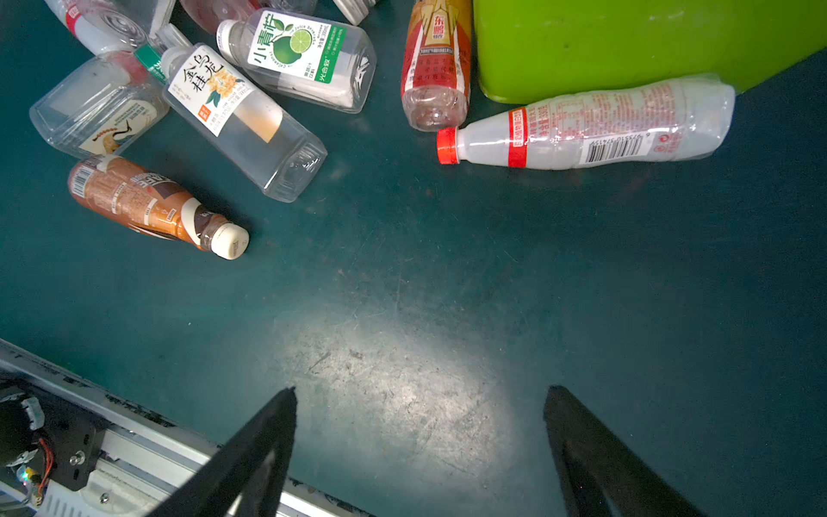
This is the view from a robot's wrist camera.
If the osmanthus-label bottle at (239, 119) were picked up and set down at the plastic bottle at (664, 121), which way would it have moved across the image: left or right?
Right

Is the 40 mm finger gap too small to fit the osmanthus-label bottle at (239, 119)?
Yes

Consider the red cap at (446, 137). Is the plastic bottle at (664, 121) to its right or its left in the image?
Right

